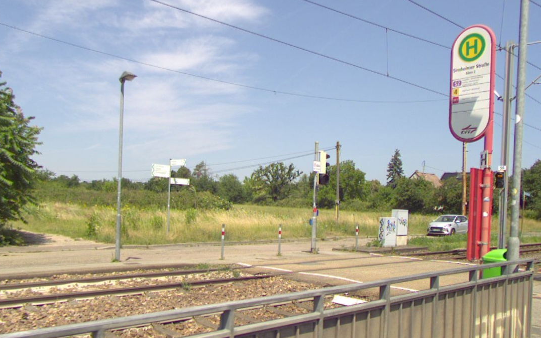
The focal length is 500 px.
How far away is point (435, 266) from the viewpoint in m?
13.9

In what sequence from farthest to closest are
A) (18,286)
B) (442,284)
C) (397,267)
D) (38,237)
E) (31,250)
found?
1. (38,237)
2. (31,250)
3. (397,267)
4. (442,284)
5. (18,286)

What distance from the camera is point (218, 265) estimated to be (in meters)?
12.6

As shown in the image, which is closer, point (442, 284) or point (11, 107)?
point (442, 284)

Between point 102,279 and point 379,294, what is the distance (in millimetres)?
5464

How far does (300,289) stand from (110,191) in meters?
52.7

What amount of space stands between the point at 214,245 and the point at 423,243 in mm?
8856

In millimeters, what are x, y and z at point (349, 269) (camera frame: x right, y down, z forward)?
(1956, 2424, 12483)

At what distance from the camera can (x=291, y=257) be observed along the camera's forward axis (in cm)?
1489

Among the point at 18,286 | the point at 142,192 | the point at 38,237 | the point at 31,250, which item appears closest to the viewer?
the point at 18,286

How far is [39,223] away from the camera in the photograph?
24.3m

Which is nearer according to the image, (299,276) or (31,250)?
(299,276)

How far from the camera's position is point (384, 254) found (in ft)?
56.7

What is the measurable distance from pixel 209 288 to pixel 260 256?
5832mm

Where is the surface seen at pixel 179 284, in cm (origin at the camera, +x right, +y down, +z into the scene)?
(-177, 214, 940)

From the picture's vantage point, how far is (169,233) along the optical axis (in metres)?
21.4

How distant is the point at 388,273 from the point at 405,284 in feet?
4.94

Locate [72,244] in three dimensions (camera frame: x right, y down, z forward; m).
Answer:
(-7.57, 2.78, 18.31)

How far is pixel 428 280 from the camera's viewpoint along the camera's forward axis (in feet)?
35.8

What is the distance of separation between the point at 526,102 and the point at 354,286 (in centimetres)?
551

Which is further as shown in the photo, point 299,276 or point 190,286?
point 299,276

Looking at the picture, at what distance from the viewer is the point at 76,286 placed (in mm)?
9255

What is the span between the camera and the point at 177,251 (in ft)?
58.6
